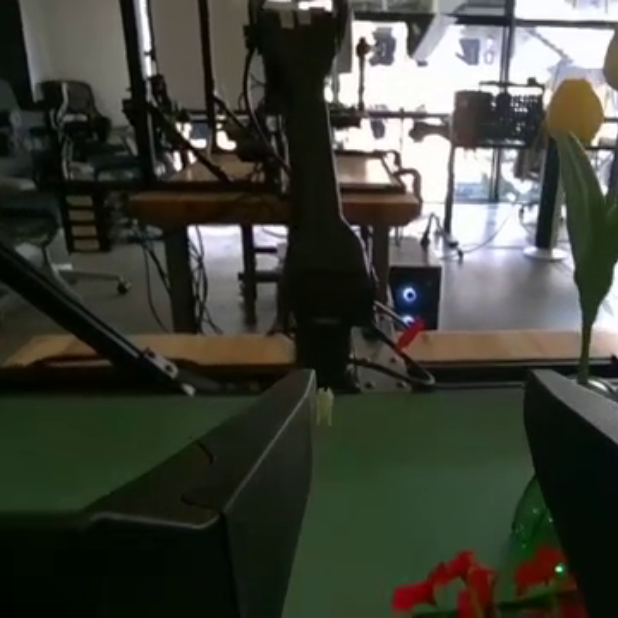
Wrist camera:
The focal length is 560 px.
- the leaf at pixel (577,170) side relative to gripper (left/right): right
- vertical fingertip jog to the leaf at pixel (577,170) in wrist frame (centimetres): 1.0 up
- jaw tips to the yellow tulip at pixel (574,114) forward along the gripper's pointing direction (centimetres): 30.4
